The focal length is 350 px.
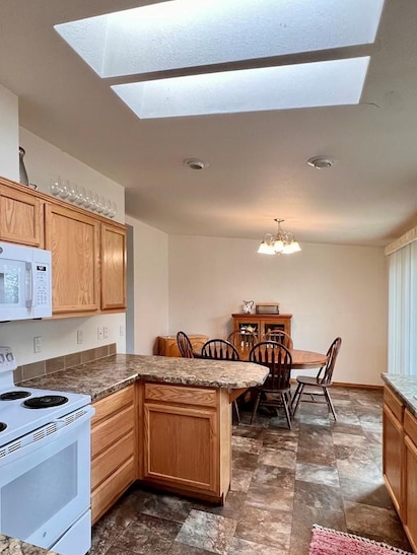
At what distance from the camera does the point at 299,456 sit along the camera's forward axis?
10.6 ft

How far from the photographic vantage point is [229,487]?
102 inches

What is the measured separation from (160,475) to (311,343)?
414 cm

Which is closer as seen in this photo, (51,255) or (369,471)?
(51,255)

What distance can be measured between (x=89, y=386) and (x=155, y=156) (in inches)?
63.5

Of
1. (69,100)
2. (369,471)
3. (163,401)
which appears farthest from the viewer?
(369,471)

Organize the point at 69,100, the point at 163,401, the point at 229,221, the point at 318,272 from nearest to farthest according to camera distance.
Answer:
the point at 69,100
the point at 163,401
the point at 229,221
the point at 318,272

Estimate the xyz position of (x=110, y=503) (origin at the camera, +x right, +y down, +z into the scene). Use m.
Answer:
(-0.63, 1.45, 2.09)

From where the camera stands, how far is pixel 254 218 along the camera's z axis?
434 cm

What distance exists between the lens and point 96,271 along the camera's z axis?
96.8 inches

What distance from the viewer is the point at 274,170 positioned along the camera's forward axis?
263 centimetres

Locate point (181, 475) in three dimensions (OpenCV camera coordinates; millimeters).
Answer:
(-199, 1398, 2361)

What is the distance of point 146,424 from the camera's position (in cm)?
243

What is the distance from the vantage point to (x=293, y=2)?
1431 mm

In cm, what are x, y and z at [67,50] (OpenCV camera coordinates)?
(-58, -91, 144)

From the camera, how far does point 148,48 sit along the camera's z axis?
1.55 meters

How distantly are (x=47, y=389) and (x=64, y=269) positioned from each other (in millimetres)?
740

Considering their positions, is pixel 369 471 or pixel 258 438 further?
pixel 258 438

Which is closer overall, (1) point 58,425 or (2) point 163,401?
(1) point 58,425

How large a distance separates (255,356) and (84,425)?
2.70 m

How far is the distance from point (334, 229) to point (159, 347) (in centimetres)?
306

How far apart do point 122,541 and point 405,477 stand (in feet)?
5.57

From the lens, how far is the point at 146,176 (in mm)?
2900
